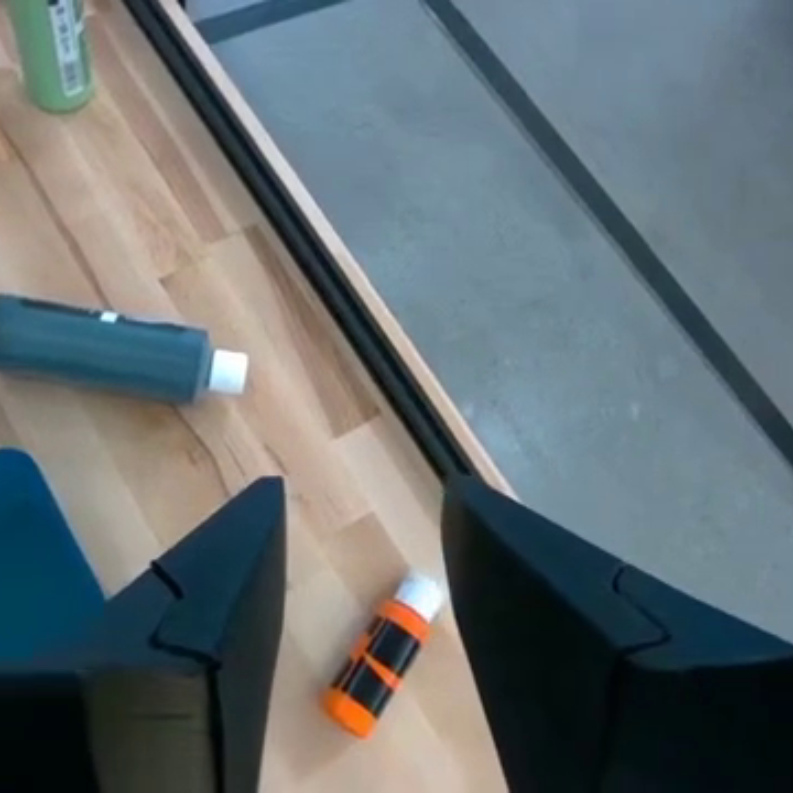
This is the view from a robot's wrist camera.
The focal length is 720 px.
Operator: Tell me whether the jaws would still fall short of the orange-and-black paint bottle once pushed 10 centimeters along their axis.
Robot: Yep
Operator: camera view, up or down, to get the fingers pointed at the orange-and-black paint bottle
Robot: Down
